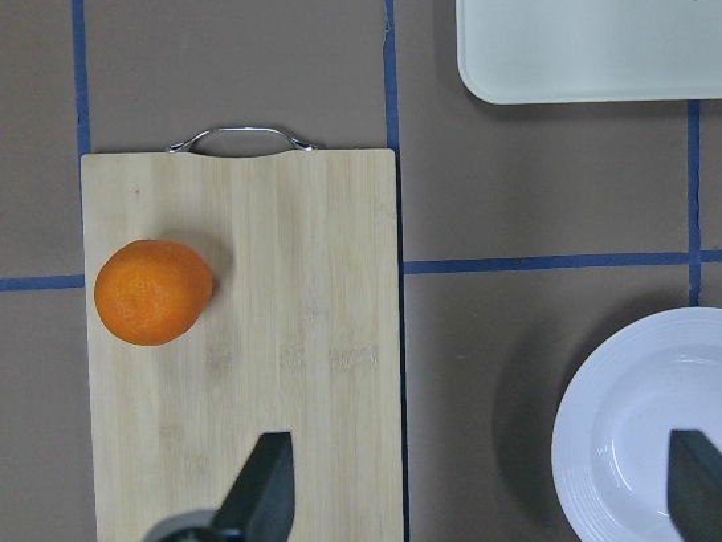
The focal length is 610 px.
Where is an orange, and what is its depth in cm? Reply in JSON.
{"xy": [154, 284], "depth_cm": 41.2}
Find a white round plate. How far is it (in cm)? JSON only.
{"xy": [710, 370], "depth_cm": 49.2}
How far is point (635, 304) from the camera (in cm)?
50.1
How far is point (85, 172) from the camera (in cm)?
47.7
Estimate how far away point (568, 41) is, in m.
0.49
